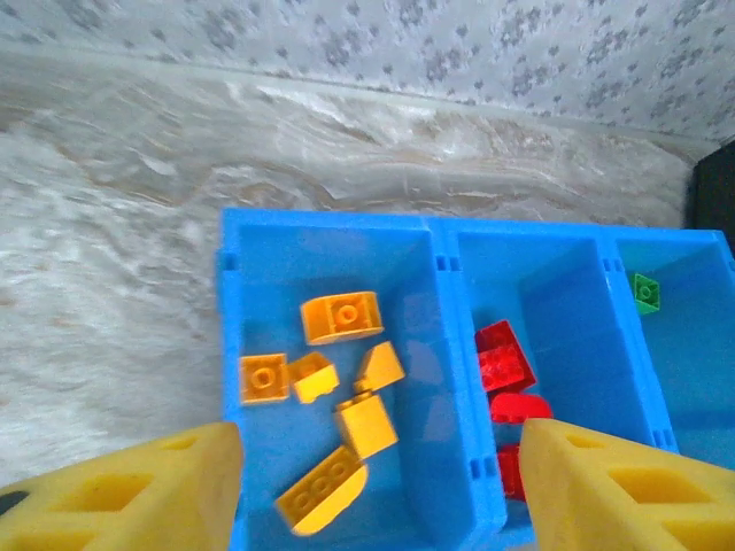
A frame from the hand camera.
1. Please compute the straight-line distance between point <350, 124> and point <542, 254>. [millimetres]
Just about 237 millimetres.
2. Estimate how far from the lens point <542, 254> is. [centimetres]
Around 39.1 centimetres.
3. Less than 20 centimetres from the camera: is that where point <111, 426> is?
No.
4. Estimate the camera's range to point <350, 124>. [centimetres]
It's 47.6 centimetres away.
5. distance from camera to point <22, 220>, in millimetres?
345 millimetres or so.
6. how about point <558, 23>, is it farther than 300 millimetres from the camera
Yes.
